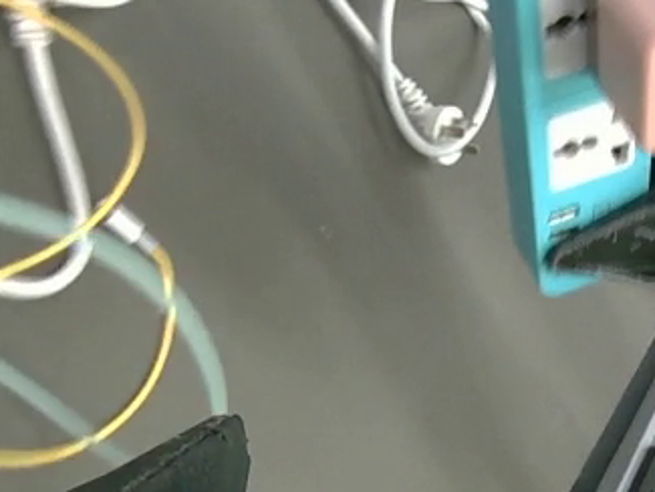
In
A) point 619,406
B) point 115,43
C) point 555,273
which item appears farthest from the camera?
point 619,406

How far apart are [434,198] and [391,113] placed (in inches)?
2.27

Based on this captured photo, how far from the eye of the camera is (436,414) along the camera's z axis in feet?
1.453

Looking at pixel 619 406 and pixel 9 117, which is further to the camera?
pixel 619 406

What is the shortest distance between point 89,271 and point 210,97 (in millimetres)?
114

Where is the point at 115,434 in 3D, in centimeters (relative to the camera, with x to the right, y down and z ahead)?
(-8.3, 7.5, 32.2)

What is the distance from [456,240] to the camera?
1.641ft

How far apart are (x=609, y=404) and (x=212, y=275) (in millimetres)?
346

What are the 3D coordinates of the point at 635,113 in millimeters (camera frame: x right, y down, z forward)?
(87, -38, 217)

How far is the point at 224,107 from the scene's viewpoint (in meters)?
0.410

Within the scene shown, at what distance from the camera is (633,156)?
0.924 ft

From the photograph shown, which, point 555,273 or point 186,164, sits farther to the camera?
point 186,164

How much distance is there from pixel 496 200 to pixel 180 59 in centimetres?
23.9

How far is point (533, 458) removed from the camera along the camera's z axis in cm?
49.0

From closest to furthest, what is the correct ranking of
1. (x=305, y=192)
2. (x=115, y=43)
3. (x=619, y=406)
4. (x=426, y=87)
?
(x=115, y=43), (x=305, y=192), (x=426, y=87), (x=619, y=406)

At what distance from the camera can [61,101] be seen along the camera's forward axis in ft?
1.161

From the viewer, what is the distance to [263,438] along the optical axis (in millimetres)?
365

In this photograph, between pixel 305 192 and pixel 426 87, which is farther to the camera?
pixel 426 87

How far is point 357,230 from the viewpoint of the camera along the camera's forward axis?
446 mm

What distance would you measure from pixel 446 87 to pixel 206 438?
17.30 inches

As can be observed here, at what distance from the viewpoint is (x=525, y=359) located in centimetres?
51.3

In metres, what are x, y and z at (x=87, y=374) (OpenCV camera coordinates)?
(-0.093, 0.051, 0.324)

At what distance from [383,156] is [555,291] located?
0.182m
